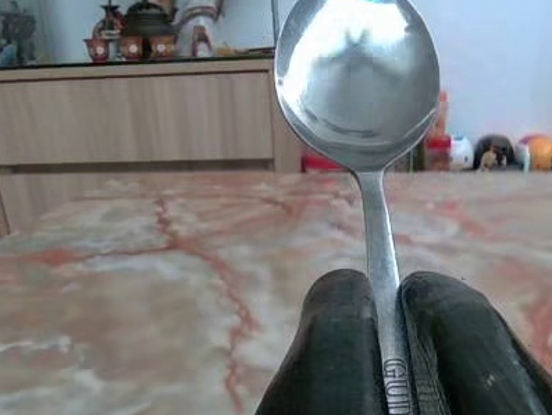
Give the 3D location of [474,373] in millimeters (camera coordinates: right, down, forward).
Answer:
(23, 20, 63)

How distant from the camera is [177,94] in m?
1.010

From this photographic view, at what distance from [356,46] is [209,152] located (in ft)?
2.980

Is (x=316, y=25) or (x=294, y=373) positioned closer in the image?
(x=294, y=373)

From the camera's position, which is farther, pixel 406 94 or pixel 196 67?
pixel 196 67

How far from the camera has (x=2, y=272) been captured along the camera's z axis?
54.6 cm

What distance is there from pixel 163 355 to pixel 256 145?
0.674 m

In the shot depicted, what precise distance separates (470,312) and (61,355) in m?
0.362

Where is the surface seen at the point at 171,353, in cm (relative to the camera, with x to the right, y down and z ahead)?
(-7.0, 9.7, 37.4)

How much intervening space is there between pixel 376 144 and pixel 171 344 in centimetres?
29.0

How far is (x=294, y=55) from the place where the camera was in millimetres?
136

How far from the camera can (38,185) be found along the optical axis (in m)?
1.112

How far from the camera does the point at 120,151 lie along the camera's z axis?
3.480 ft

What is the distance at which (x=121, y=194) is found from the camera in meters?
0.813

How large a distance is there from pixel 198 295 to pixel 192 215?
9.75 inches

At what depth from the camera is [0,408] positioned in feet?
1.075

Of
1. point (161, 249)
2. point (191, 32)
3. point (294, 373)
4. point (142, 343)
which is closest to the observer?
point (294, 373)

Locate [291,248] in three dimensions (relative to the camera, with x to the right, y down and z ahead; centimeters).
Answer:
(1.5, 4.1, 55.7)

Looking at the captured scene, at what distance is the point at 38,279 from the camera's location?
0.524m

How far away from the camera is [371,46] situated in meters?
0.135

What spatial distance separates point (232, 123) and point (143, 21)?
0.271 metres

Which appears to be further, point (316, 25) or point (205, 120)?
point (205, 120)

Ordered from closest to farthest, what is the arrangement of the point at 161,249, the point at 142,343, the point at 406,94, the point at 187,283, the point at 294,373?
1. the point at 294,373
2. the point at 406,94
3. the point at 142,343
4. the point at 187,283
5. the point at 161,249
